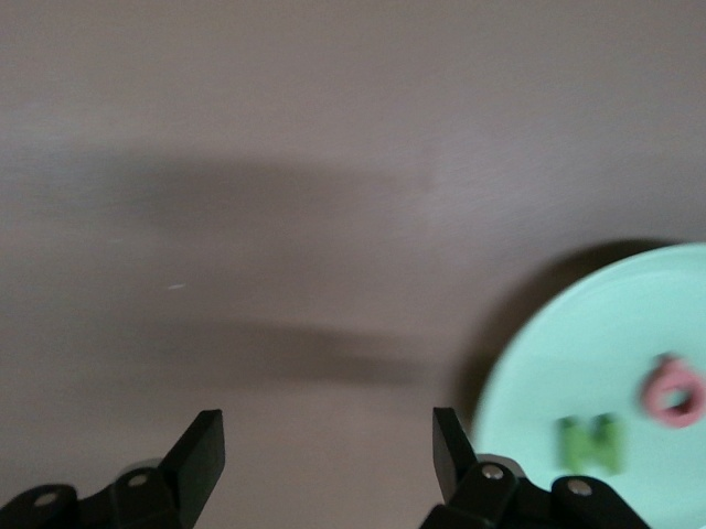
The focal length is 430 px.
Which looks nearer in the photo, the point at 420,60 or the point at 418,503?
the point at 420,60

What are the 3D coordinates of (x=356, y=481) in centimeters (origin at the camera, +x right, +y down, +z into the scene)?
(0.1, 11.7, 23.1)

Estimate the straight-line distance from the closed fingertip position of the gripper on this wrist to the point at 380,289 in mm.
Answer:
74

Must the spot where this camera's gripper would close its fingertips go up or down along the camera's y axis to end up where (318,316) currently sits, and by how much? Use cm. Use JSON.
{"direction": "up", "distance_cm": 3.4}

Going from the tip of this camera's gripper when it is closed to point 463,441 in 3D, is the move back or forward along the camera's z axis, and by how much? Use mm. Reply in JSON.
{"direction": "back", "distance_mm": 38}

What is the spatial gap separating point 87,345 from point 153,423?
5.3 cm

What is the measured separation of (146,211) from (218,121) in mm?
56

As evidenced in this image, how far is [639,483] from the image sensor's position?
0.23 m

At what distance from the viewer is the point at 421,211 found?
0.21 metres

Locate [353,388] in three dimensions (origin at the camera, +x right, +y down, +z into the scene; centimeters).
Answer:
(-0.1, 6.4, 22.2)

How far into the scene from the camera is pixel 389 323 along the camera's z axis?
0.22 metres

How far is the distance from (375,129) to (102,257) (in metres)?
0.15

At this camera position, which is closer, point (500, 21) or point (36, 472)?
point (500, 21)

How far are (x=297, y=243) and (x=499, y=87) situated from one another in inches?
4.79

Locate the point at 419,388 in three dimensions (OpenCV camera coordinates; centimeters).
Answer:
(3.4, 6.4, 22.3)

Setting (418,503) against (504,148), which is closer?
(504,148)

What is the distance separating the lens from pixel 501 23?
197 millimetres

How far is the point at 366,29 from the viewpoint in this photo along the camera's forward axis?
19.6 centimetres

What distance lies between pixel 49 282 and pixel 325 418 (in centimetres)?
15.5

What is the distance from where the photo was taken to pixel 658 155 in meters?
0.21

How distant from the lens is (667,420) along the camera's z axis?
22.1 cm

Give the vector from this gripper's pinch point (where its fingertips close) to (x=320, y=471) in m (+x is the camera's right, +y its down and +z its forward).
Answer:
(-0.008, 0.051, 0.066)

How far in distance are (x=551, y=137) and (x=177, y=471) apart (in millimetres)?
206

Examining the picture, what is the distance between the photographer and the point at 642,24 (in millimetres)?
198

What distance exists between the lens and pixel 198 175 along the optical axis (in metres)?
0.20
